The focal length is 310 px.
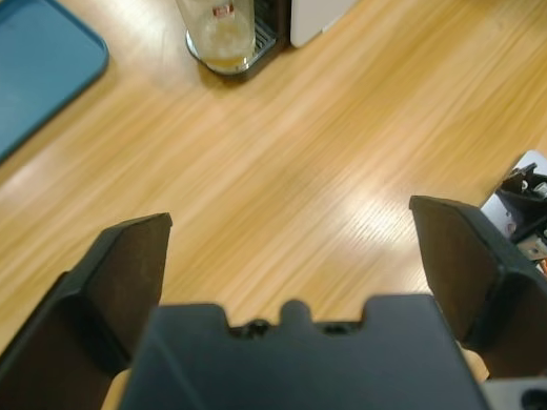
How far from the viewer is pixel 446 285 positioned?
9.4cm

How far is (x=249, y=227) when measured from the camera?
32.8cm

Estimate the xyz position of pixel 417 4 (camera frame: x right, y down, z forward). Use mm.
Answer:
(181, -251, 409)

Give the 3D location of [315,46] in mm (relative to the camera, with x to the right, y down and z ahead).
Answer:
(50, -187, 391)

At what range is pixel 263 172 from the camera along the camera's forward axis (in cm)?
34.5

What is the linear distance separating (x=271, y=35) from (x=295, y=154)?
0.131 meters

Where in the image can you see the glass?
(216, 12)

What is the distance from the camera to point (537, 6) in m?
0.410

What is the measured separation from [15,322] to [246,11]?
365 millimetres

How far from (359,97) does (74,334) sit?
0.365 m

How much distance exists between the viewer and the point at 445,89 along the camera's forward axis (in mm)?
373

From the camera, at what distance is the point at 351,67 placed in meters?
0.382

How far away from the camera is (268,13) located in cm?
34.4

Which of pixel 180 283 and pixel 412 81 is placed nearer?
pixel 180 283

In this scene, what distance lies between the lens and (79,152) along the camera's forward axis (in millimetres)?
353

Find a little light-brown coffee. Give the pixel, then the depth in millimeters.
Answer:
(226, 55), 335 millimeters

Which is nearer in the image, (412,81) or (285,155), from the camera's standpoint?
(285,155)

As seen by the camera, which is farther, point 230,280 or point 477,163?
point 477,163

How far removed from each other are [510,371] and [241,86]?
36.5 cm
